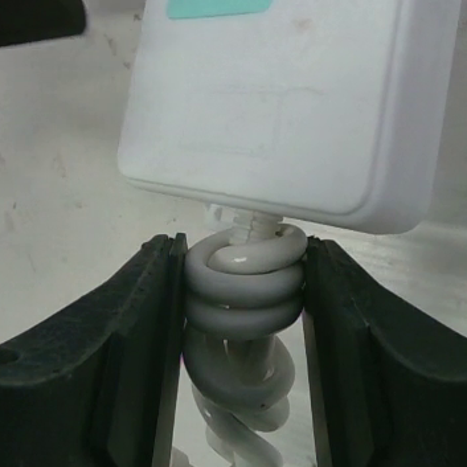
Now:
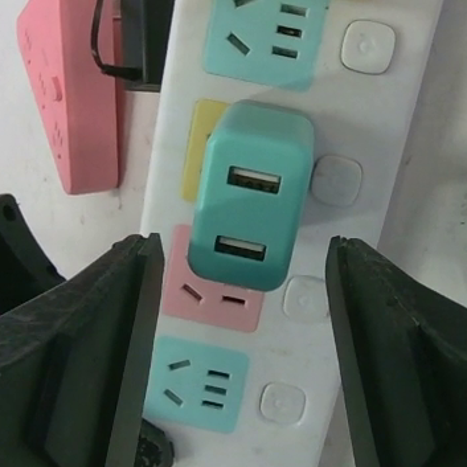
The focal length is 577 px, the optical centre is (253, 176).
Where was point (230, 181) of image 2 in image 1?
out of view
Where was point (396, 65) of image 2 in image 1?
out of view
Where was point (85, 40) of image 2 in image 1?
out of view
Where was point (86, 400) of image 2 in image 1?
on the gripper
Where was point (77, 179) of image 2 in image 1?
out of view
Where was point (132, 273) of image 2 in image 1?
on the gripper
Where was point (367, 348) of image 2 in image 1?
on the gripper
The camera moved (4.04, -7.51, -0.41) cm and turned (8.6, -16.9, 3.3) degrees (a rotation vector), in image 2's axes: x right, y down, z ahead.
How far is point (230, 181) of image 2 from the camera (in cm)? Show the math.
In image 1: out of view, so can't triangulate
Estimated depth ≈ 14.6 cm
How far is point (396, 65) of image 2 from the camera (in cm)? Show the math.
In image 1: out of view, so can't triangulate
Estimated depth ≈ 16.4 cm
